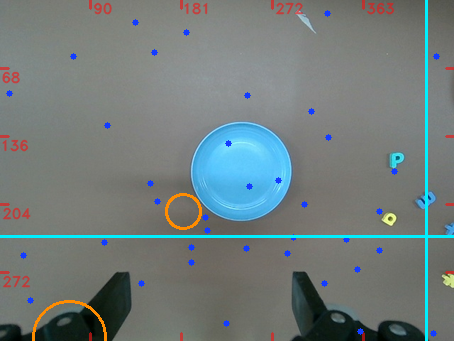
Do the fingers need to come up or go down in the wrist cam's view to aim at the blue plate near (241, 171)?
up
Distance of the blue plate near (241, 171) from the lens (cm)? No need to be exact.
56 cm
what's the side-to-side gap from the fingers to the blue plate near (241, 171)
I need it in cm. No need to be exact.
right by 3 cm
